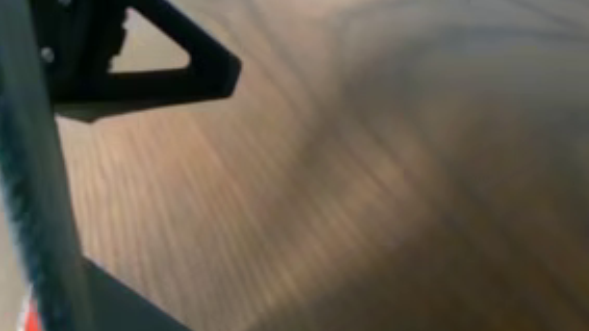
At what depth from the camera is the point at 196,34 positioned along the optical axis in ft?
0.78

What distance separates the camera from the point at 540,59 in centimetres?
27.9

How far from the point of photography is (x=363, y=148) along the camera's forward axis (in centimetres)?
32.4

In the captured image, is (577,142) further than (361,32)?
No

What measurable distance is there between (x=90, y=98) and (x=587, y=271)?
17.3 cm

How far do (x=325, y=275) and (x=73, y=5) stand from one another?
14.4cm

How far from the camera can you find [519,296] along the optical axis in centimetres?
21.5

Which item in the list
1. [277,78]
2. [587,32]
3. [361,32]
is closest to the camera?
[587,32]

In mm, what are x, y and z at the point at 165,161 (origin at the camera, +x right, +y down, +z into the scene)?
(-92, -3, 477)

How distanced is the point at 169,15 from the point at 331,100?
14.9 cm

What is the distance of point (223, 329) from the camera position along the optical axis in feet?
1.01

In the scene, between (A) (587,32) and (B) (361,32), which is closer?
(A) (587,32)

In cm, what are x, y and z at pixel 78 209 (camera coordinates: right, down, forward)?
(-17.7, 3.6, 54.3)

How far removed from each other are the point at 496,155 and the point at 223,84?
10.7 centimetres

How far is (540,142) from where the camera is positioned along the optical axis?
0.823 ft

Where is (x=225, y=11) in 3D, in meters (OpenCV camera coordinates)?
(-0.060, -0.132, 0.592)

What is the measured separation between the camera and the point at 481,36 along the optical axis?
0.32 metres

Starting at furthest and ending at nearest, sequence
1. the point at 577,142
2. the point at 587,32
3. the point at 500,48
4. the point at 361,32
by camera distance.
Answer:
the point at 361,32, the point at 500,48, the point at 587,32, the point at 577,142

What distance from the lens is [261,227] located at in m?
0.34

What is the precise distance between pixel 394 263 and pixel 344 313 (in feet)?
0.09

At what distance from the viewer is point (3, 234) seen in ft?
2.13

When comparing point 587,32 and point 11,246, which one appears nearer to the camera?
point 587,32

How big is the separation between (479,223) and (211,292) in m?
0.15
